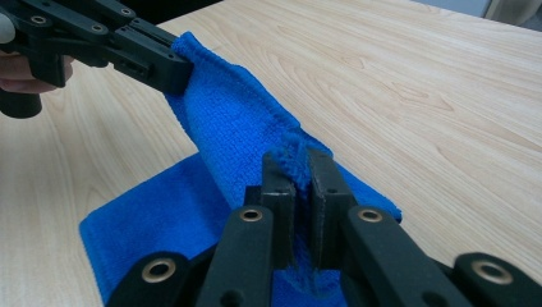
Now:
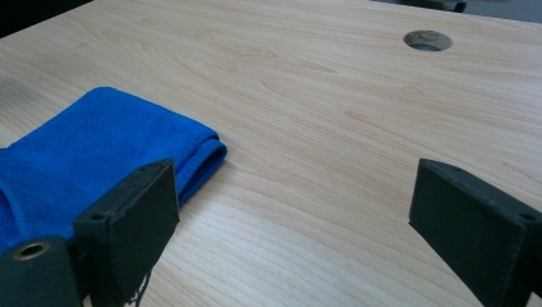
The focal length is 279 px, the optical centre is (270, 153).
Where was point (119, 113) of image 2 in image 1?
hidden
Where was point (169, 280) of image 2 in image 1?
out of view
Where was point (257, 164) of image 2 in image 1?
hidden
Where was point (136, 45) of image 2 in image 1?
[272, 59]
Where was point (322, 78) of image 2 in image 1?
[530, 161]
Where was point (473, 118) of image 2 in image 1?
out of view
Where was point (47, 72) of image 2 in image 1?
hidden
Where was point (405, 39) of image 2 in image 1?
out of view
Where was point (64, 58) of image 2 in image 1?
hidden
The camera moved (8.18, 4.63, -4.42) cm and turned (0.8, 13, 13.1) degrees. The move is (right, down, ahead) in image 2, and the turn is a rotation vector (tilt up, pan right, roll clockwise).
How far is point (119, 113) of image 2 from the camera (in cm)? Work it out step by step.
Same point in image 1: hidden, so can't triangulate
Depth by eye ~ 23.0 cm
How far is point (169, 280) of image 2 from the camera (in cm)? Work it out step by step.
Same point in image 1: out of view, so can't triangulate
Depth by eye ~ 16.1 cm
